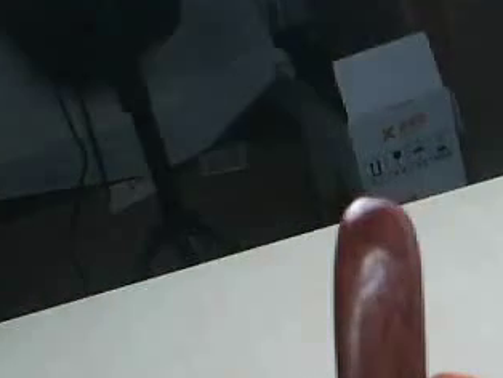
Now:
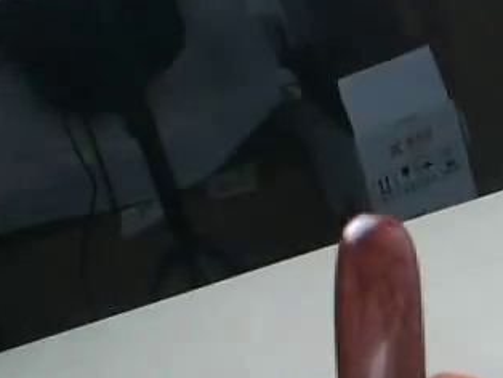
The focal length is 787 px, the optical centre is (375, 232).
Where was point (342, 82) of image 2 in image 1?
[336, 64]
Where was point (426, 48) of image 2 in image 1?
[422, 34]
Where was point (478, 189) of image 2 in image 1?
[468, 175]
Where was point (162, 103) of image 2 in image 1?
[155, 79]
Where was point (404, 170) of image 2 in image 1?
[395, 154]
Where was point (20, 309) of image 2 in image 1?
[7, 281]
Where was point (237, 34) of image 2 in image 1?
[233, 12]
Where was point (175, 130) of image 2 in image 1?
[167, 106]
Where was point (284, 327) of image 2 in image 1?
[280, 305]
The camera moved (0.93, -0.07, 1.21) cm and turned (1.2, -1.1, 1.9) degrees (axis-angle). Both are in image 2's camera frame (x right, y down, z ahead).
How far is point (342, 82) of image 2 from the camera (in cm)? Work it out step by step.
In image 1: (336, 64)
Lens distortion: small
Corrected for the turn = (336, 64) rotated by (-1.2, 1.1, -1.9) degrees = (346, 82)
Shift in x = 346 - 342 = 4 px, too small to triangulate
Estimated depth: about 137.2 cm
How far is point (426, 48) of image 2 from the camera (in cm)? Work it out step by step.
In image 1: (422, 34)
Lens distortion: small
Corrected for the turn = (422, 34) rotated by (-1.2, 1.1, -1.9) degrees = (431, 50)
Shift in x = 431 - 426 = 5 px, too small to triangulate
Estimated depth: about 144.6 cm
